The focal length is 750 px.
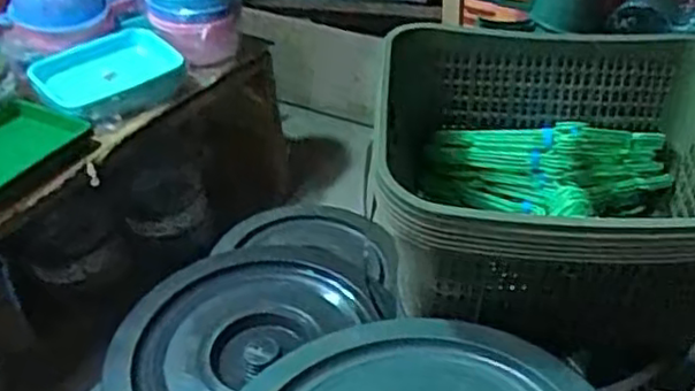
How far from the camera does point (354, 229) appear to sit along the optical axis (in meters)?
1.477

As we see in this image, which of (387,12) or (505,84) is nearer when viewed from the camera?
(505,84)

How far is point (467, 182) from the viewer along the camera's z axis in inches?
47.12

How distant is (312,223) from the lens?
1.471m

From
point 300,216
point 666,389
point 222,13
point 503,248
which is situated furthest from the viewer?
point 222,13

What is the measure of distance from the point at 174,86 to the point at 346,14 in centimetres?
78.3

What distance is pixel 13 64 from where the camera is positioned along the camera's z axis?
1.737 m

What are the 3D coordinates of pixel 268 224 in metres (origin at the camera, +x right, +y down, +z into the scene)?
(-0.144, 0.056, 1.435)

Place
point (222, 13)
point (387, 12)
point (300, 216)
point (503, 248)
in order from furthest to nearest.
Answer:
point (387, 12) → point (222, 13) → point (300, 216) → point (503, 248)

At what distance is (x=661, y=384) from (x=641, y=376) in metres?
0.056

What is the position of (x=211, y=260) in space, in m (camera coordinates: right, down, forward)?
(-0.234, 0.115, 1.347)

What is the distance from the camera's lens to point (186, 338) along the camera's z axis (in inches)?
48.75

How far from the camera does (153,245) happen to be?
75.10 inches

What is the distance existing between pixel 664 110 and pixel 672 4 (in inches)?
11.94

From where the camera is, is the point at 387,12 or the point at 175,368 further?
the point at 387,12

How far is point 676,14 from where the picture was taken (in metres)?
1.360

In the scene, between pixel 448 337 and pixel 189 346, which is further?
pixel 189 346

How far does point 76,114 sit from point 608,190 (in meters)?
1.059

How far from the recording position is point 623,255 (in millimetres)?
866

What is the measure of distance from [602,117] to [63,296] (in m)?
1.298

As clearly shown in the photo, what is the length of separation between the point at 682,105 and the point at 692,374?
42.1cm

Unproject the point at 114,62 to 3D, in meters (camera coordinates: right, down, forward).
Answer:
(-0.522, -0.300, 1.813)

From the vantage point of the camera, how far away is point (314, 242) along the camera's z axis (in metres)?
1.428
